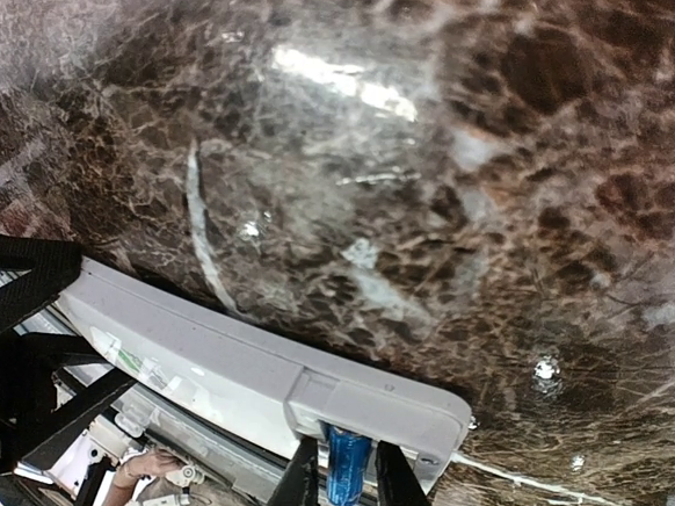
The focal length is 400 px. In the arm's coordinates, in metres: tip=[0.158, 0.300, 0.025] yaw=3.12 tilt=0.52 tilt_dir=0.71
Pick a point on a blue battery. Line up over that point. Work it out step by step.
Blue battery: at (350, 449)
Going straight down, the gripper lands at: (365, 413)
Gap right in the image: about 0.003 m
Gap up in the image: about 0.015 m, ignoring height (the point only appears below the landing spot because of the viewpoint)
Image right, in the arm's axes = (cos(yaw), sin(yaw)) = (cos(3.12), sin(3.12)) = (-1.000, 0.022)
Image up, in the arm's axes = (-sin(yaw), cos(yaw)) = (-0.022, -1.000)
Move = gap right * image right + gap up * image up = 0.003 * (-1.000, 0.022) + 0.015 * (-0.022, -1.000) = (-0.003, -0.015) m
Goal = tip + move = (0.158, 0.300) + (-0.003, -0.015) = (0.155, 0.285) m
Length of the move = sqrt((-0.003)^2 + (-0.015)^2) = 0.015 m
Lined up already (within 0.02 m)? 0.015 < 0.02, so yes
